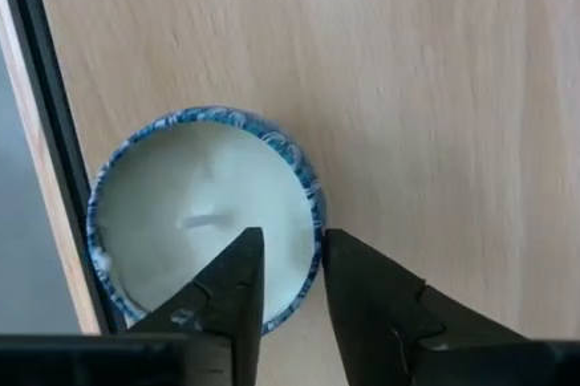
how far up or down should you move the gripper, in its own frame, to line up on the wax at x=211, y=185?
1.6 centimeters up

Checking alignment with the wax at x=211, y=185: does the arm go left or right?
left

The wax at x=211, y=185: still ahead of the fingertips after they advance 2 centimeters in the direction they face? True or false?
false

What would it take, sideways and vertically, for the arm to point at the small blue patterned candle tin at x=191, y=218?
2.8 centimeters to the left, 0.7 centimeters up

